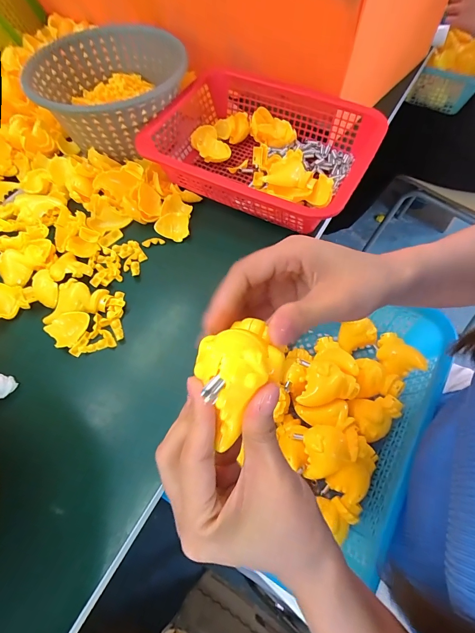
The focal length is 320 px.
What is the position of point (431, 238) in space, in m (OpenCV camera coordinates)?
(0.891, -0.358, 1.480)

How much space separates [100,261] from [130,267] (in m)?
0.043

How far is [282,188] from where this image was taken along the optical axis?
0.427 metres

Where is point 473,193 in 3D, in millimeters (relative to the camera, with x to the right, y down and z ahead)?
(635, -333, 870)

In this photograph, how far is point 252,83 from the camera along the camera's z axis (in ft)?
1.580

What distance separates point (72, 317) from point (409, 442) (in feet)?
1.328

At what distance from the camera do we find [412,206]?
141.1 cm

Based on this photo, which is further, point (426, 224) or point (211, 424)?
point (426, 224)

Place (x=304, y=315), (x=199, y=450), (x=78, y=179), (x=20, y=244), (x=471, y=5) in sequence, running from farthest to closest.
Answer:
(x=471, y=5)
(x=78, y=179)
(x=20, y=244)
(x=304, y=315)
(x=199, y=450)

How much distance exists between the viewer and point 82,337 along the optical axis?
1.180 feet

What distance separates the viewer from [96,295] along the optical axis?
0.375 meters

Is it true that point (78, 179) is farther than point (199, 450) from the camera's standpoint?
Yes

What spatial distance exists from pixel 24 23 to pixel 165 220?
1.879 ft

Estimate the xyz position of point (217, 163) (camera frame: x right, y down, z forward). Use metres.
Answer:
(-0.031, -0.233, 0.490)

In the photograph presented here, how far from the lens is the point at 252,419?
6.58 inches

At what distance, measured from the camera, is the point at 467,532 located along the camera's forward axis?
172 millimetres

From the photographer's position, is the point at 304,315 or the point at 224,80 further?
the point at 224,80

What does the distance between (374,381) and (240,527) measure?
31.1 centimetres

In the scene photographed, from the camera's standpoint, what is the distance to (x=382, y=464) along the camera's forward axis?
0.385m

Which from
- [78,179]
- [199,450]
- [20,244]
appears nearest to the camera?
[199,450]

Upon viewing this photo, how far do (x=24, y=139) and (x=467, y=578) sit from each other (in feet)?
2.250

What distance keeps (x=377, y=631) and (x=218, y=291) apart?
0.220m

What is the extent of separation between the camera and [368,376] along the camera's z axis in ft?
1.377
